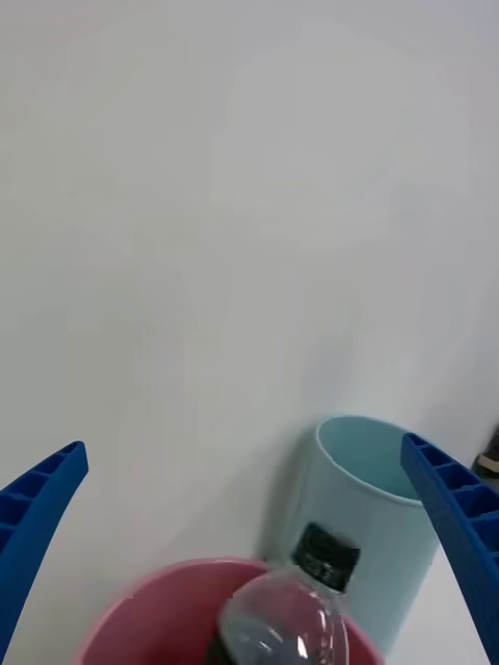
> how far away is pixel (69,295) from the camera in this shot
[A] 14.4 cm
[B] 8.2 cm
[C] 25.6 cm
[C]
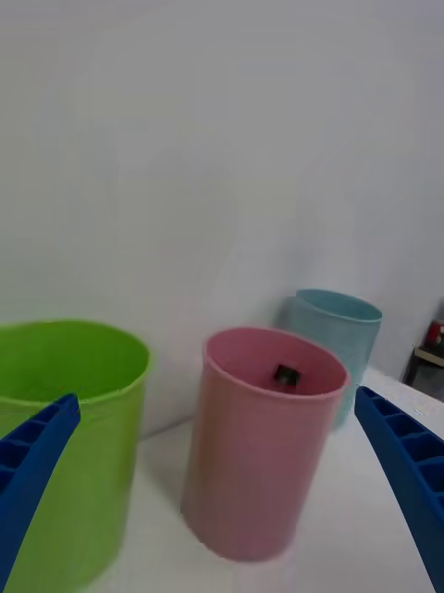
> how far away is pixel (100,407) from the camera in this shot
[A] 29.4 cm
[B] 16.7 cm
[A]
